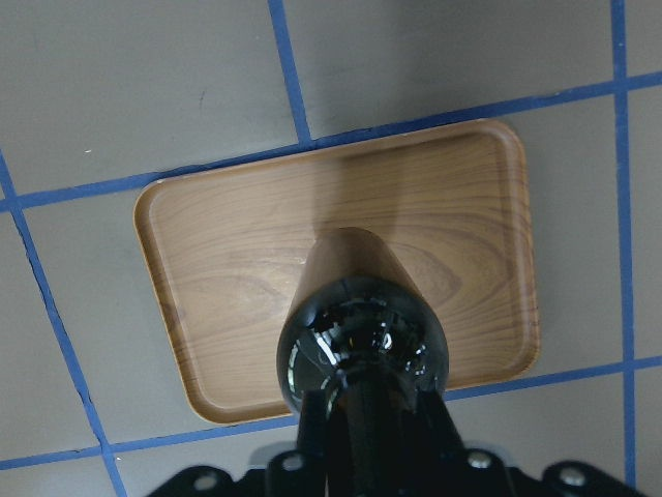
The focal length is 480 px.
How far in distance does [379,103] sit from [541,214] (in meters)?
0.16

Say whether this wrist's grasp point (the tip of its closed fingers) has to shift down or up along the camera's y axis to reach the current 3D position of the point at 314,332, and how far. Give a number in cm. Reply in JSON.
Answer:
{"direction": "up", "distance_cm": 2.5}

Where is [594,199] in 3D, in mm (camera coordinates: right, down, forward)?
(210, -41, 386)

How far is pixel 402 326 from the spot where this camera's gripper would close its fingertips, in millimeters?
43

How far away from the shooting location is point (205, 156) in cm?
37.8

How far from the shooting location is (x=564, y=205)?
387 millimetres

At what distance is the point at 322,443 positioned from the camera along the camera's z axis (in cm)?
12.7

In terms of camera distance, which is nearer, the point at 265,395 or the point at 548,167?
the point at 548,167

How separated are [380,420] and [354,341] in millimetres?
46

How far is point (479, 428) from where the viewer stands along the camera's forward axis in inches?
17.48

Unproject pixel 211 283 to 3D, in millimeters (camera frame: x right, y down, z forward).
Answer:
(-103, 28, 404)

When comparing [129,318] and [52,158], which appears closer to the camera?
[52,158]

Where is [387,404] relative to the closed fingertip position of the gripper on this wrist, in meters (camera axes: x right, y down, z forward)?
(0.004, -0.009, -0.010)

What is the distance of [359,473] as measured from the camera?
0.398ft

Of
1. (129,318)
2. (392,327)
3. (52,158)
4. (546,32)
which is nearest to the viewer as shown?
(392,327)

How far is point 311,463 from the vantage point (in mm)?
114

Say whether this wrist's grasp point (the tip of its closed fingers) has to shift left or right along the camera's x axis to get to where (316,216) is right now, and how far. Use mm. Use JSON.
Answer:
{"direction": "left", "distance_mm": 27}

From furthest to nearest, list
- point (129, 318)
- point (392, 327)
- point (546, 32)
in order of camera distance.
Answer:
point (129, 318) → point (546, 32) → point (392, 327)

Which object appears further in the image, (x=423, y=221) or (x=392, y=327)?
(x=423, y=221)

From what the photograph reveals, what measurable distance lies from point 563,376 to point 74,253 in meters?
0.44

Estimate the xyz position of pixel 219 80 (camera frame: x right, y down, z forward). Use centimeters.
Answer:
(-8.6, -12.9, 36.3)

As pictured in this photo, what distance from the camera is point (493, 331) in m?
0.41

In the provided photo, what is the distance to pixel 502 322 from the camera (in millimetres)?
413

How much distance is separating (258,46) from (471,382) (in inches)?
13.04

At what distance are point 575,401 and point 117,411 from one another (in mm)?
419

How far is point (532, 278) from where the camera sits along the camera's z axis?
0.40 m

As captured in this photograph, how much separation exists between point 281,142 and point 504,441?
338 millimetres
